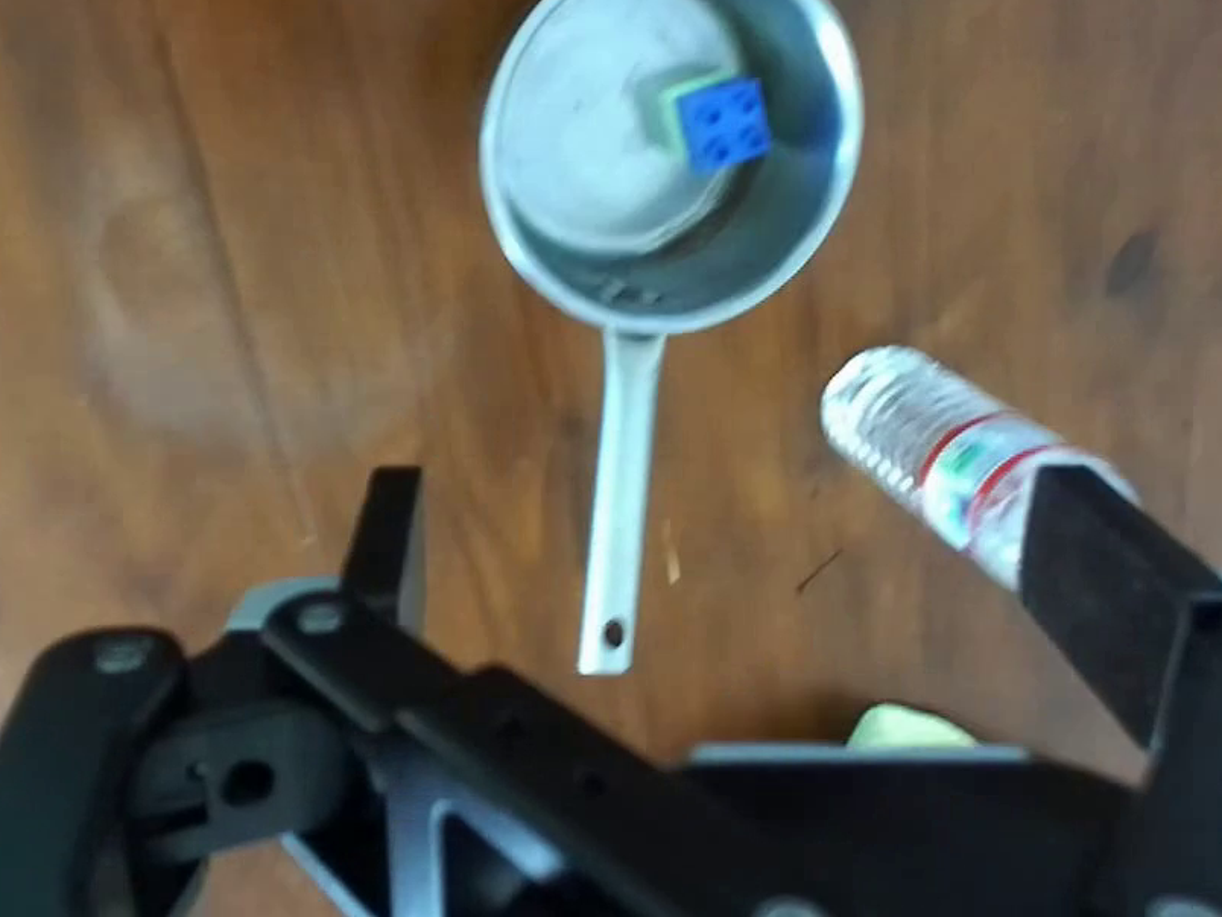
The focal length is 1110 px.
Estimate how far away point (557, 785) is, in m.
0.084
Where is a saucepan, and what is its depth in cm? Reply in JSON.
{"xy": [622, 277], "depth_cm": 50.3}
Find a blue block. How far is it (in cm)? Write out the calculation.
Pixel: (724, 123)
Edge pixels: (681, 136), (766, 115)
Span in the image = √((766 − 681)² + (136 − 115)²) = 88 px
Physical span ≈ 3.8 cm
Distance from the camera = focal length × physical span ÷ span in the image = 1110 × 3.8 ÷ 88 = 47.9 cm
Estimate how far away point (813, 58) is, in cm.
45.1
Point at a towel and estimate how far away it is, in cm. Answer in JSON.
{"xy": [909, 729], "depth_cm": 67.4}
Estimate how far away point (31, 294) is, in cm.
47.2
